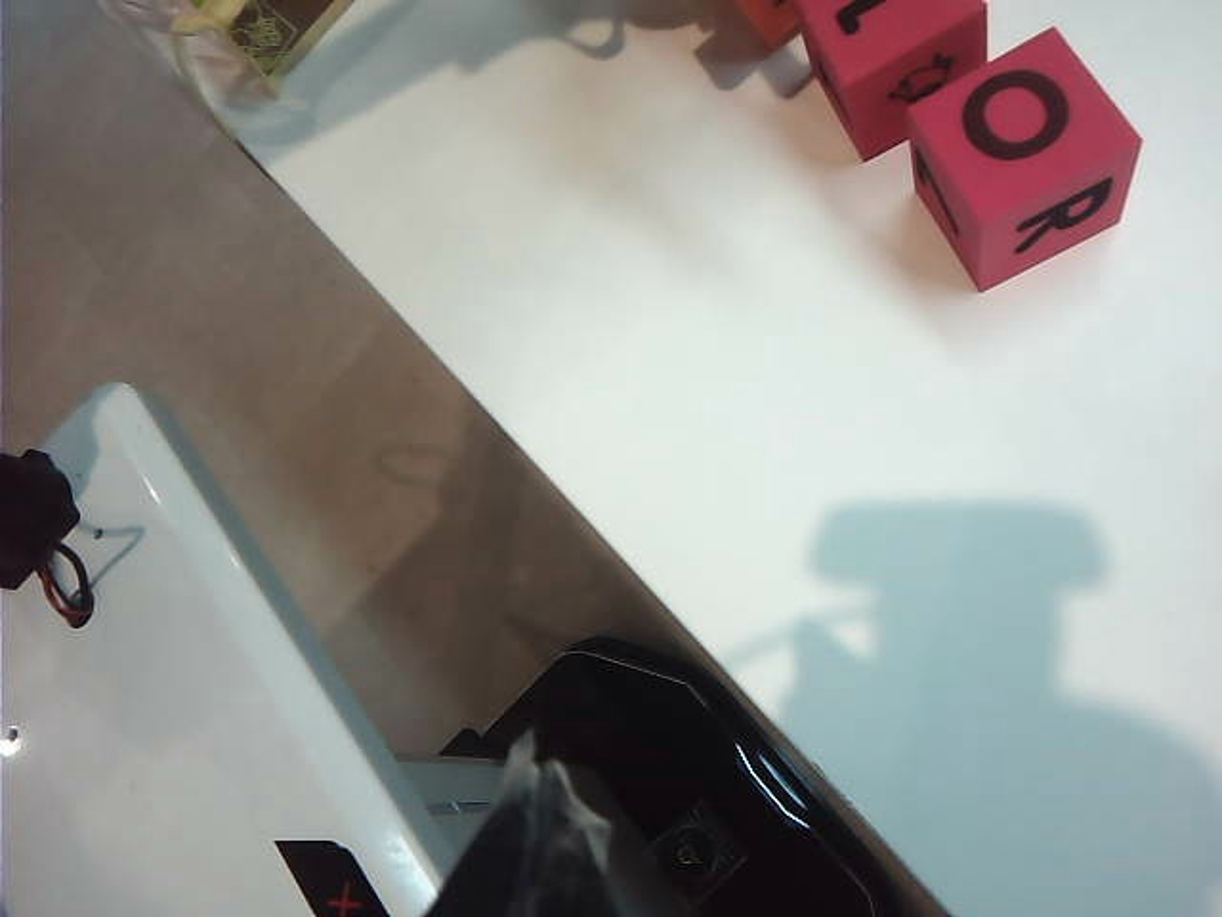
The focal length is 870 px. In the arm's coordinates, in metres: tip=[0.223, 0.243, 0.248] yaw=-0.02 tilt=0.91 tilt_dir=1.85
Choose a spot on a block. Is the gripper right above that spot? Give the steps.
Block: at (1024, 151)
Going straight down, the gripper lands at: (835, 758)
Offset right in the picture ≈ 0.074 m
Offset up in the picture ≈ 0.179 m
Picture right, in the arm's axes = (cos(yaw), sin(yaw)) = (cos(-0.02), sin(-0.02)) = (1.000, -0.020)
Picture up, in the arm's axes = (-sin(yaw), cos(yaw)) = (0.020, 1.000)
Move = offset right × picture right + offset up × picture up = 0.074 × (1.000, -0.020) + 0.179 × (0.020, 1.000) = (0.078, 0.178) m
Goal = tip + move = (0.223, 0.243) + (0.078, 0.178) = (0.301, 0.421) m
Distance to move = √(0.078² + 0.178²) = 0.194 m
Lined up (within 0.02 m)? 0.194 ≥ 0.02, so no
